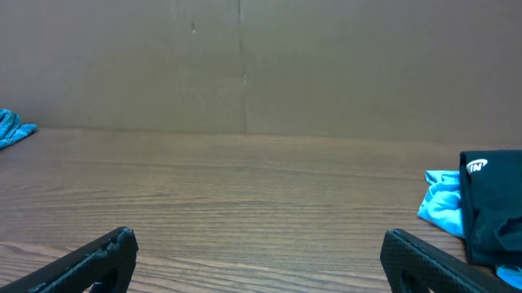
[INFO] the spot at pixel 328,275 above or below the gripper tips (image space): Below.
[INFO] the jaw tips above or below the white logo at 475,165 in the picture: Below.
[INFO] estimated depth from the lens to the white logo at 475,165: 13.8 inches.
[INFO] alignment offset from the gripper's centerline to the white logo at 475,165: Right: 11.4 inches, down: 3.9 inches.
